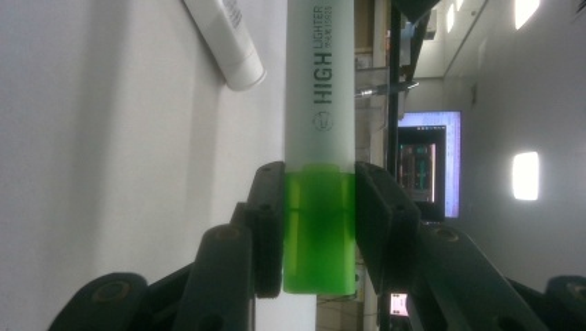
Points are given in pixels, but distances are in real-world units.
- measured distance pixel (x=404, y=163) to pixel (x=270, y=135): 1.47 metres
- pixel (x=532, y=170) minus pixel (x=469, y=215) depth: -0.70 metres
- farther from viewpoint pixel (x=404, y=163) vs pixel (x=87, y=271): Pixel (x=404, y=163)
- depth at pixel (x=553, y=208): 2.11 metres
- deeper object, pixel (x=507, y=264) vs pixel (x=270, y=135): Pixel (x=507, y=264)
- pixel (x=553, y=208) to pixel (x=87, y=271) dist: 2.79 metres
